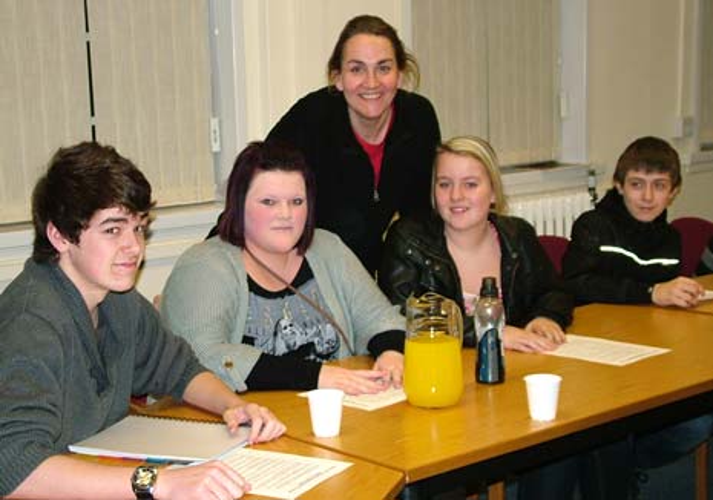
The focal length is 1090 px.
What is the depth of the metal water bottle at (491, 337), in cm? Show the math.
Edge pixels: (488, 276), (490, 384)
Actual size ≈ 25.5 cm
Size in pixels = √((490 - 488)² + (384 - 276)²) = 108 px
Depth = focal length × actual size / size in pixels = 1090 × 25.5 / 108 = 257.4 cm
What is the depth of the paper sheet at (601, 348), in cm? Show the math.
Edge pixels: (566, 336), (668, 352)
Actual size ≈ 27.0 cm
Size in pixels = √((668 - 566)² + (352 - 336)²) = 103 px
Depth = focal length × actual size / size in pixels = 1090 × 27.0 / 103 = 285.7 cm
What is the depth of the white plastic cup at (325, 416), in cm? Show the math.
Edge pixels: (325, 388), (325, 438)
Actual size ≈ 9.9 cm
Size in pixels = 438 - 388 = 50 px
Depth = focal length × actual size / size in pixels = 1090 × 9.9 / 50 = 215.8 cm
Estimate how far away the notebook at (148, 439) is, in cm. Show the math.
Edge pixels: (69, 449), (249, 427)
Actual size ≈ 35.5 cm
Size in pixels = √((249 - 69)² + (449 - 427)²) = 181 px
Depth = focal length × actual size / size in pixels = 1090 × 35.5 / 181 = 213.8 cm
